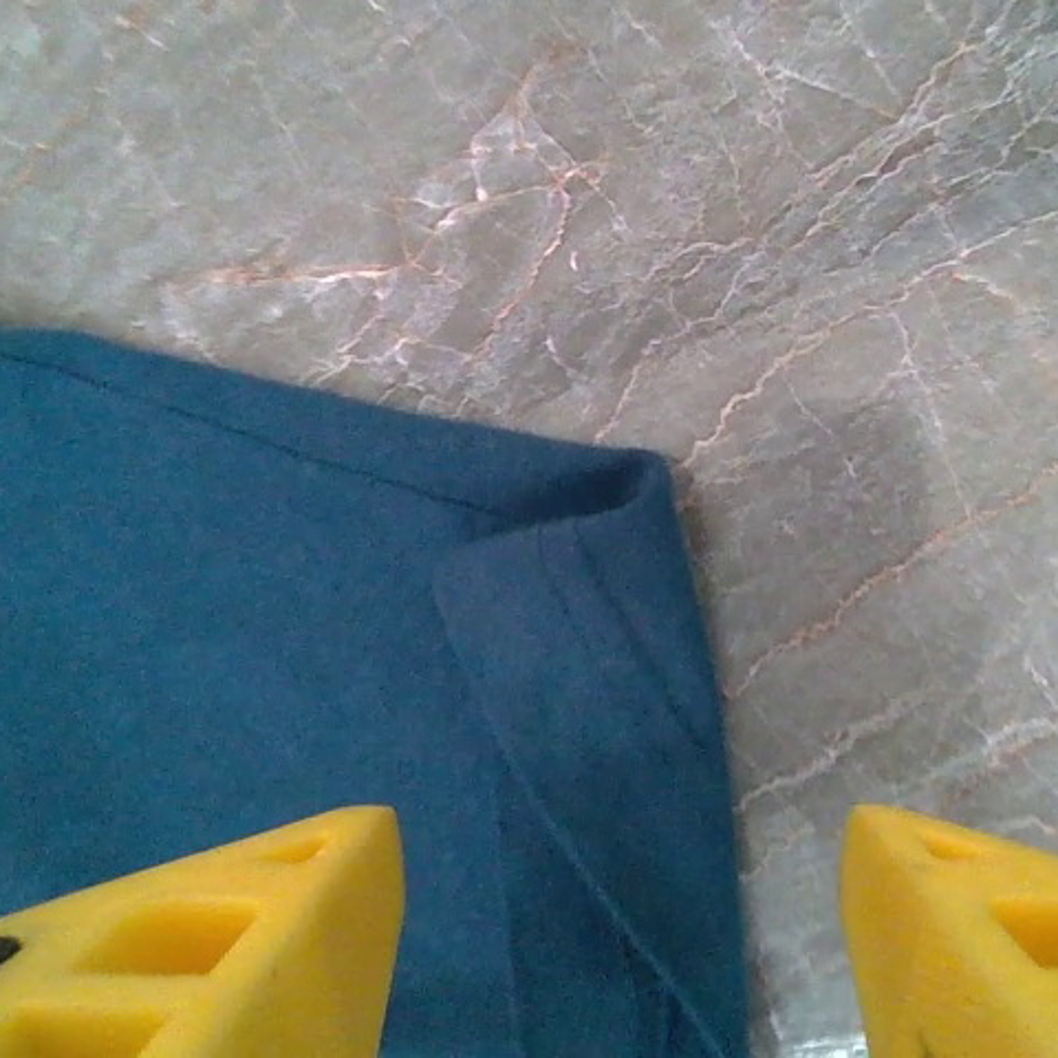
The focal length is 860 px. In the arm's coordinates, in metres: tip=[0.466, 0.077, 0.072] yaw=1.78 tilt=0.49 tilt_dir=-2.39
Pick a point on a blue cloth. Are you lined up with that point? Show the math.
Blue cloth: pixel (219, 607)
Where the gripper would land: (697, 729)
Error right in the picture ≈ -0.091 m
Error up in the picture ≈ 0.017 m
Picture right, in the arm's axes = (cos(yaw), sin(yaw)) = (cos(1.78), sin(1.78)) = (-0.208, 0.978)
Picture up, in the arm's axes = (-sin(yaw), cos(yaw)) = (-0.978, -0.208)
Move = error right × picture right + error up × picture up = -0.091 × (-0.208, 0.978) + 0.017 × (-0.978, -0.208) = (0.002, -0.093) m
New position = tip + move = (0.466, 0.077) + (0.002, -0.093) = (0.468, -0.016) m
Distance to move = √(0.002² + (-0.093)²) = 0.093 m
Lined up (within 0.02 m)? 0.093 ≥ 0.02, so no
